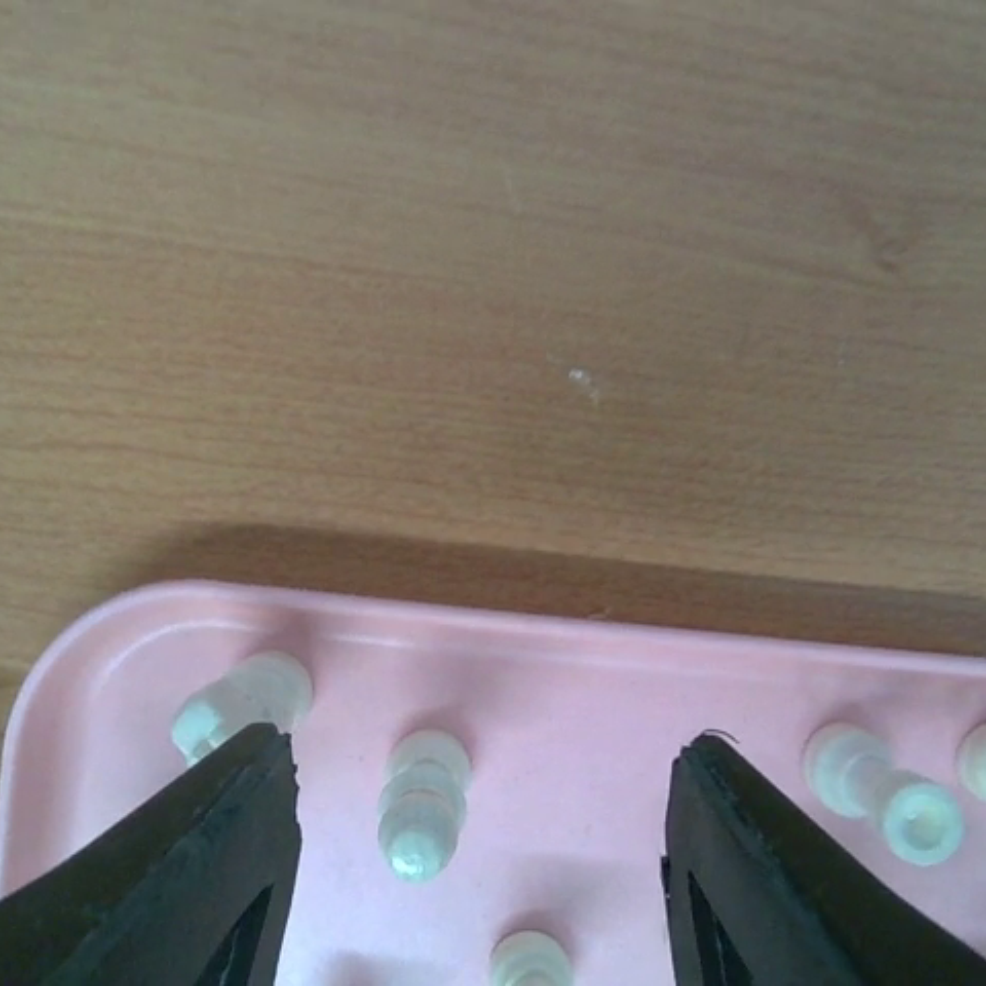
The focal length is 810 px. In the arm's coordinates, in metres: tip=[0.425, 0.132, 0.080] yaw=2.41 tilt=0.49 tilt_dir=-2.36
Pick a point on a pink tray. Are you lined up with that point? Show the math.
Pink tray: at (574, 713)
Spot straight below the gripper: (481, 675)
Error right in the image ~ 0.018 m
Error up in the image ~ -0.008 m
Image right, in the arm's axes = (cos(yaw), sin(yaw)) = (cos(2.41), sin(2.41)) = (-0.744, 0.668)
Image up, in the arm's axes = (-sin(yaw), cos(yaw)) = (-0.668, -0.744)
Move = error right * image right + error up * image up = 0.018 * (-0.744, 0.668) + (-0.008) * (-0.668, -0.744) = (-0.008, 0.018) m
New position = tip + move = (0.425, 0.132) + (-0.008, 0.018) = (0.417, 0.150) m
Length of the move = sqrt((-0.008)**2 + 0.018**2) = 0.01970 m
Lined up (within 0.02 m)? 0.01970 < 0.02, so yes
